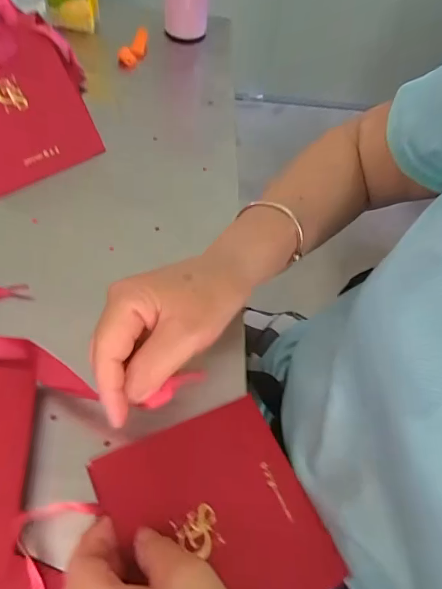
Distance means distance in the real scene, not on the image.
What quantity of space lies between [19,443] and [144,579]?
0.13m

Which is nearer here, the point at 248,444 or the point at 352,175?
the point at 248,444

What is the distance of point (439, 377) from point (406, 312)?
3.9 centimetres

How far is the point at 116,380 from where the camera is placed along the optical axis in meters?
0.21

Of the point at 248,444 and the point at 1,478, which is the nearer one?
the point at 1,478

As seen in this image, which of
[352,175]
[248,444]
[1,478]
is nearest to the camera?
[1,478]

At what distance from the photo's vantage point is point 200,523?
250 millimetres

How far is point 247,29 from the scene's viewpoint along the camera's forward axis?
0.71 metres

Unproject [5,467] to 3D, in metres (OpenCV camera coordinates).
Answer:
(-0.152, 0.122, 0.244)

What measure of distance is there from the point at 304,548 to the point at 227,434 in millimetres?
91

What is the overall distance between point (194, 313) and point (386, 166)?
0.724 feet

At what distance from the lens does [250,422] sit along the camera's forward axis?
304 millimetres

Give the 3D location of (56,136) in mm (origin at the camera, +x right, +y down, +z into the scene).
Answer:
(-193, -177, 429)

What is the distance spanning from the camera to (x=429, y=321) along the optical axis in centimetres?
21.4

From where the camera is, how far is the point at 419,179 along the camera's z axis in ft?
0.95

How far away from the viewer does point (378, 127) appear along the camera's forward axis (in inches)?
13.28

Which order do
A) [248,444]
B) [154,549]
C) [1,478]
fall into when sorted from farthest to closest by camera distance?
[248,444] → [1,478] → [154,549]

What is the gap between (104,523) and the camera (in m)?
0.22

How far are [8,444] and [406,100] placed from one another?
371 millimetres

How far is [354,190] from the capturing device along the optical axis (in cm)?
33.8

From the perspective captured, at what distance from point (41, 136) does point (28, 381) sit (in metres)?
0.29

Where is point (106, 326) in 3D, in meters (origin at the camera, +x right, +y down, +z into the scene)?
(-0.066, 0.019, 0.207)
